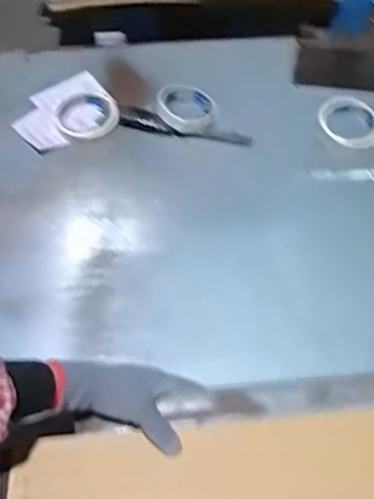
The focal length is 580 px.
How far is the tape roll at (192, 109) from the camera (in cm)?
87.8
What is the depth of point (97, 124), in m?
0.86
